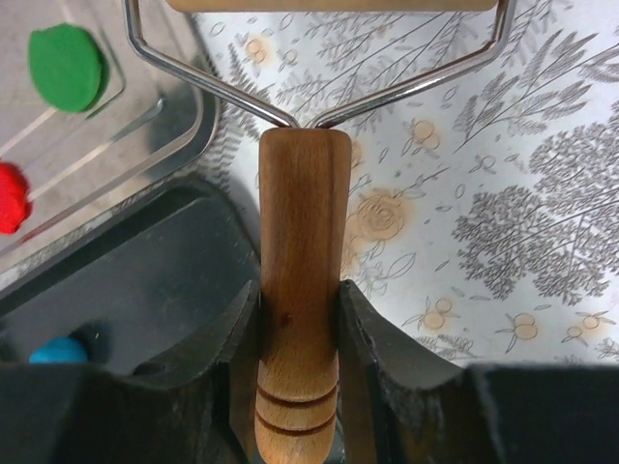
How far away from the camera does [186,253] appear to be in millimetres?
291

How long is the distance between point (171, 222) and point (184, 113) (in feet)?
0.245

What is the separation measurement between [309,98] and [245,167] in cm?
5.9

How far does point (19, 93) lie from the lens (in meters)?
0.313

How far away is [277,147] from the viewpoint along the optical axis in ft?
0.404

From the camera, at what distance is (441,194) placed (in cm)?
22.6

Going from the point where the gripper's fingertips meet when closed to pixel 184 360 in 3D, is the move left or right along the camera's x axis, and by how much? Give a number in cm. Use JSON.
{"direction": "left", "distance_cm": 2.0}

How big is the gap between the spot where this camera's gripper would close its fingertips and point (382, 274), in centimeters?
10.8

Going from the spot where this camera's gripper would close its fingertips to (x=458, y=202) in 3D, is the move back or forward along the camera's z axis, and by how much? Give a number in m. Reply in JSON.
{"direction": "forward", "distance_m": 0.074}

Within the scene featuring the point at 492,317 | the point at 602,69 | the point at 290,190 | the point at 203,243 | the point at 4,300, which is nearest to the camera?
the point at 290,190

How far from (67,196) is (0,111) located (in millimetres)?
89

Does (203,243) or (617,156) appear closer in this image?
(617,156)

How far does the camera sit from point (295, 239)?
12.4 cm

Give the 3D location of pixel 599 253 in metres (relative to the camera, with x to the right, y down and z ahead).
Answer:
(0.142, 0.011, 0.206)

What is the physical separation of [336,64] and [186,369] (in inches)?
7.90

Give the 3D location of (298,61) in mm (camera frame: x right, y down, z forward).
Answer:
(-6, -97, 237)

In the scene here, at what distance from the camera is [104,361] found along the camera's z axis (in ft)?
1.119

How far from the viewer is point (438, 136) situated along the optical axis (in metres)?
0.220

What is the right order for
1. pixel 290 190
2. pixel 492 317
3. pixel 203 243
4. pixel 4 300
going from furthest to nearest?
pixel 4 300, pixel 203 243, pixel 492 317, pixel 290 190

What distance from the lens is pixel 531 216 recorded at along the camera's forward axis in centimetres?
21.3

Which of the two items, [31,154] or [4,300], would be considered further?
[4,300]

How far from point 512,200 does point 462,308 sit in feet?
0.212

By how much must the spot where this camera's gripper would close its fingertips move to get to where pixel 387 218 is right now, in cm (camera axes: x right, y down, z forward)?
(4.8, -2.7, 8.9)

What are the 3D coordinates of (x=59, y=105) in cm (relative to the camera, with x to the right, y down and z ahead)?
(-18.0, -9.1, 29.6)

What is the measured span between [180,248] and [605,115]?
25.6 centimetres

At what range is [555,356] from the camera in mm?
223

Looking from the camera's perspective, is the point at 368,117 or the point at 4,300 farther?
the point at 4,300
